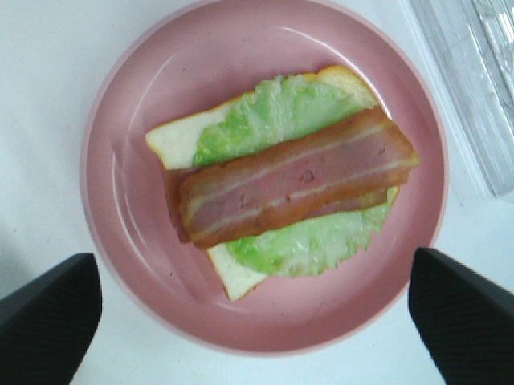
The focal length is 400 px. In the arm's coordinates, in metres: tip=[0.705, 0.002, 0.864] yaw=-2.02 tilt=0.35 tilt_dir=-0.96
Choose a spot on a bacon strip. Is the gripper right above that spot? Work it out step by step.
Bacon strip: at (267, 190)
Spot straight below the gripper: (220, 223)
Error right in the picture ≈ 0.026 m
Error up in the picture ≈ 0.017 m
Picture right, in the arm's axes = (cos(yaw), sin(yaw)) = (cos(-2.02), sin(-2.02)) = (-0.434, -0.901)
Picture up, in the arm's axes = (-sin(yaw), cos(yaw)) = (0.901, -0.434)
Move = error right · picture right + error up · picture up = 0.026 · (-0.434, -0.901) + 0.017 · (0.901, -0.434) = (0.004, -0.031) m
Target = tip + move = (0.705, 0.002) + (0.004, -0.031) = (0.709, -0.029) m
Distance to move = √(0.004² + (-0.031)²) = 0.031 m
Lined up (within 0.02 m)? 0.031 ≥ 0.02, so no
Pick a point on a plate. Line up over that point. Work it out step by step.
Plate: at (207, 54)
Spot straight below the gripper: (220, 223)
Error right in the picture ≈ -0.005 m
Error up in the picture ≈ 0.095 m
Picture right, in the arm's axes = (cos(yaw), sin(yaw)) = (cos(-2.02), sin(-2.02)) = (-0.434, -0.901)
Picture up, in the arm's axes = (-sin(yaw), cos(yaw)) = (0.901, -0.434)
Move = error right · picture right + error up · picture up = -0.005 · (-0.434, -0.901) + 0.095 · (0.901, -0.434) = (0.088, -0.037) m
Target = tip + move = (0.705, 0.002) + (0.088, -0.037) = (0.793, -0.035) m
Distance to move = √(0.088² + (-0.037)²) = 0.095 m
Already lined up (within 0.02 m)? 0.095 ≥ 0.02, so no
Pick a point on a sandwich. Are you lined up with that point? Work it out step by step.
Sandwich: at (284, 176)
Spot straight below the gripper: (220, 223)
Error right in the picture ≈ 0.036 m
Error up in the picture ≈ 0.025 m
Picture right, in the arm's axes = (cos(yaw), sin(yaw)) = (cos(-2.02), sin(-2.02)) = (-0.434, -0.901)
Picture up, in the arm's axes = (-sin(yaw), cos(yaw)) = (0.901, -0.434)
Move = error right · picture right + error up · picture up = 0.036 · (-0.434, -0.901) + 0.025 · (0.901, -0.434) = (0.007, -0.043) m
Target = tip + move = (0.705, 0.002) + (0.007, -0.043) = (0.712, -0.041) m
Distance to move = √(0.007² + (-0.043)²) = 0.044 m
Lined up (within 0.02 m)? 0.044 ≥ 0.02, so no
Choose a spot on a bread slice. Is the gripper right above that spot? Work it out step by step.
Bread slice: at (172, 140)
Spot straight below the gripper: (220, 223)
Error right in the picture ≈ -0.026 m
Error up in the picture ≈ 0.044 m
Picture right, in the arm's axes = (cos(yaw), sin(yaw)) = (cos(-2.02), sin(-2.02)) = (-0.434, -0.901)
Picture up, in the arm's axes = (-sin(yaw), cos(yaw)) = (0.901, -0.434)
Move = error right · picture right + error up · picture up = -0.026 · (-0.434, -0.901) + 0.044 · (0.901, -0.434) = (0.051, 0.004) m
Target = tip + move = (0.705, 0.002) + (0.051, 0.004) = (0.756, 0.006) m
Distance to move = √(0.051² + 0.004²) = 0.051 m
Lined up (within 0.02 m)? 0.051 ≥ 0.02, so no
